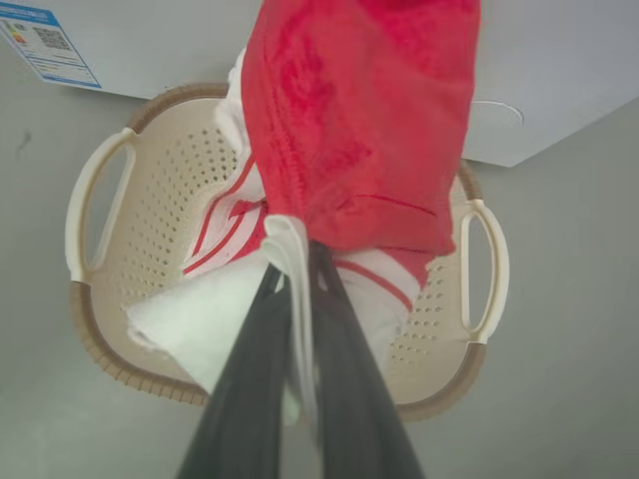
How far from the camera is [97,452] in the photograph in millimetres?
303

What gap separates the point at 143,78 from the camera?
13.84 inches

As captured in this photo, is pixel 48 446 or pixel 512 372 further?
pixel 512 372

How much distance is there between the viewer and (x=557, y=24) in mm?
235

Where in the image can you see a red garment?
[357,126]

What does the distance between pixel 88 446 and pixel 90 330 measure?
195mm

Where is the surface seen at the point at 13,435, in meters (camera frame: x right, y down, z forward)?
(-0.292, 0.188, 0.293)

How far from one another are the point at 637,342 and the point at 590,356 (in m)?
0.086

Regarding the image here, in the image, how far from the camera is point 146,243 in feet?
0.947

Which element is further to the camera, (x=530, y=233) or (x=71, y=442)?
(x=530, y=233)

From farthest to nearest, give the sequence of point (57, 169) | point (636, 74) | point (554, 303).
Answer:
point (554, 303) → point (57, 169) → point (636, 74)

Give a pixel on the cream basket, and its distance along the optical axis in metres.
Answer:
(164, 200), 0.305 metres

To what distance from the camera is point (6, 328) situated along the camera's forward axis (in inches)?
12.37

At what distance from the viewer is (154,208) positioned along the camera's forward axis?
29.2 centimetres

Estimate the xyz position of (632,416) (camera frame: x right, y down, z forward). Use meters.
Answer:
(0.415, 0.236, 0.429)

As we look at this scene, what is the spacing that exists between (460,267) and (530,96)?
0.586 ft

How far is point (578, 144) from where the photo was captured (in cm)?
52.9

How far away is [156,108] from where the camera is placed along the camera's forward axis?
0.794 feet

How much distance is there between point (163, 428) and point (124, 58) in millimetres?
380
